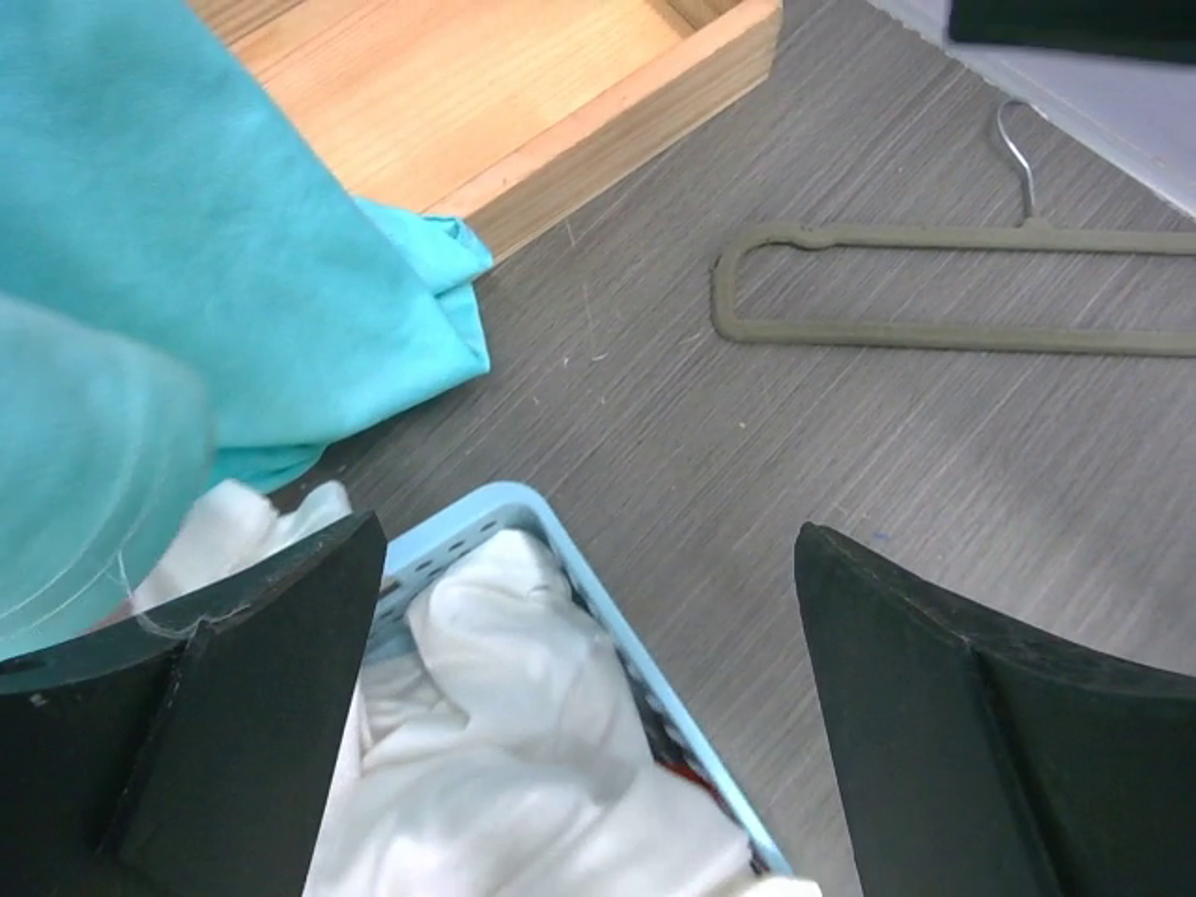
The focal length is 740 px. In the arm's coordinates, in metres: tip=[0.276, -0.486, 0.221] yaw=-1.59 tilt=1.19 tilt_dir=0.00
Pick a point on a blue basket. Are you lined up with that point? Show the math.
Blue basket: pixel (425, 550)
Going straight down, the gripper lands at: (603, 602)
Gap right in the image ≈ -0.067 m
Gap up in the image ≈ 0.019 m
Image right, in the arm's axes = (cos(yaw), sin(yaw)) = (cos(-1.59), sin(-1.59)) = (-0.019, -1.000)
Image up, in the arm's axes = (-sin(yaw), cos(yaw)) = (1.000, -0.019)
Move = gap right * image right + gap up * image up = -0.067 * (-0.019, -1.000) + 0.019 * (1.000, -0.019) = (0.020, 0.067) m
Goal = tip + move = (0.276, -0.486) + (0.020, 0.067) = (0.296, -0.419) m
Distance to move = sqrt(0.020^2 + 0.067^2) = 0.070 m
Lined up (within 0.02 m)? 0.070 >= 0.02, so no
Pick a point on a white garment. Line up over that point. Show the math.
White garment: pixel (512, 783)
Going straight down, the gripper lands at: (603, 602)
Gap right in the image ≈ -0.026 m
Gap up in the image ≈ -0.059 m
Image right, in the arm's axes = (cos(yaw), sin(yaw)) = (cos(-1.59), sin(-1.59)) = (-0.019, -1.000)
Image up, in the arm's axes = (-sin(yaw), cos(yaw)) = (1.000, -0.019)
Move = gap right * image right + gap up * image up = -0.026 * (-0.019, -1.000) + (-0.059) * (1.000, -0.019) = (-0.059, 0.027) m
Goal = tip + move = (0.276, -0.486) + (-0.059, 0.027) = (0.217, -0.459) m
Distance to move = sqrt((-0.059)^2 + 0.027^2) = 0.065 m
Lined up to begin with (within 0.02 m)? 0.065 >= 0.02, so no
